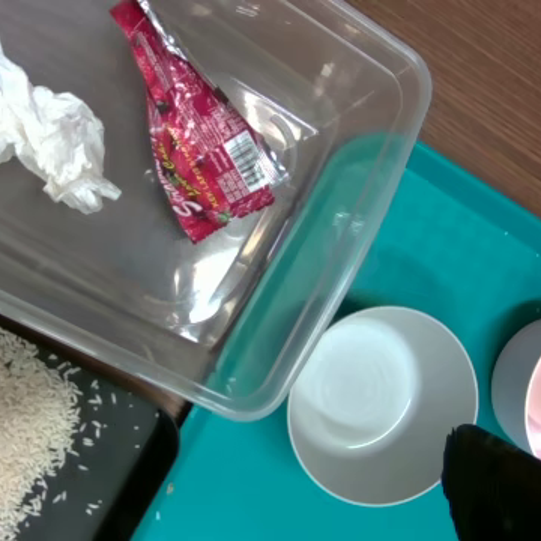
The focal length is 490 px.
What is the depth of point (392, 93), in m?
0.23
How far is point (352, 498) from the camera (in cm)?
29.3
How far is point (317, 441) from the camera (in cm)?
32.2
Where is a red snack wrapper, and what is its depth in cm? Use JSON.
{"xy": [217, 166], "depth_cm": 28.3}
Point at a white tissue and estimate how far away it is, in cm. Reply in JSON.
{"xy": [9, 119], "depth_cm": 23.8}
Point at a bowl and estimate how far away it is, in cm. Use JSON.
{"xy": [383, 395], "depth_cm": 33.2}
